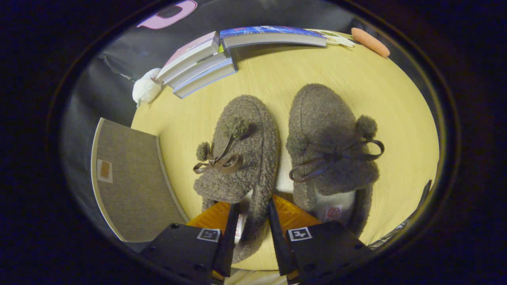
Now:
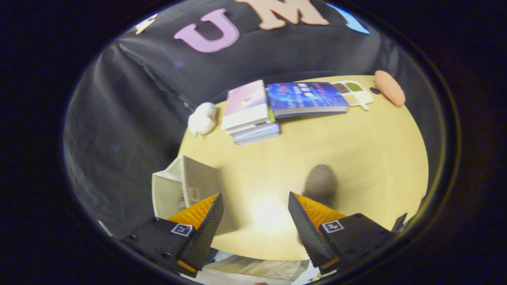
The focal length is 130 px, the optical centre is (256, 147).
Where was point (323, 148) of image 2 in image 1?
[304, 78]
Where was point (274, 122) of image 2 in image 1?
[224, 54]
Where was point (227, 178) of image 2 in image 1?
[167, 145]
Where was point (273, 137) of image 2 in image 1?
[226, 76]
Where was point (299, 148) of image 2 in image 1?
[265, 81]
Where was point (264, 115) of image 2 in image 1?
[209, 46]
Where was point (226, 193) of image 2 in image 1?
[167, 166]
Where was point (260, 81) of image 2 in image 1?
[214, 32]
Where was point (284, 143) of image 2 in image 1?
[242, 80]
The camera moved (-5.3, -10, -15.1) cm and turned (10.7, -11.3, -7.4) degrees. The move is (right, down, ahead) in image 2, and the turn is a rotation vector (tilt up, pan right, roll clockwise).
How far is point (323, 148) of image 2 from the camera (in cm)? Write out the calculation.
In image 1: (304, 78)
Lens distortion: too large to triangulate
Depth by eye: about 34.9 cm
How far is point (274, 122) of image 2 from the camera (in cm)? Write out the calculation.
In image 1: (224, 54)
Lens distortion: too large to triangulate
Depth by eye: about 40.4 cm
